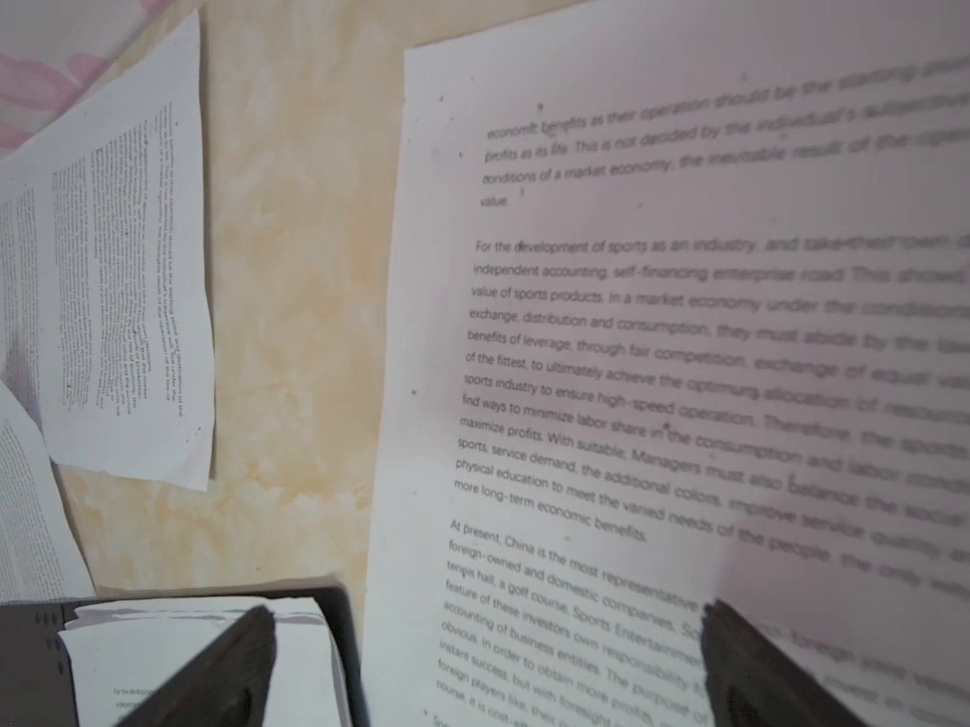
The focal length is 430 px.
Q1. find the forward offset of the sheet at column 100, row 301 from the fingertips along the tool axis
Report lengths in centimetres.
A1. 19 cm

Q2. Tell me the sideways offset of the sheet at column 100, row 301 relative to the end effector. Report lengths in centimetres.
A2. Left 22 cm

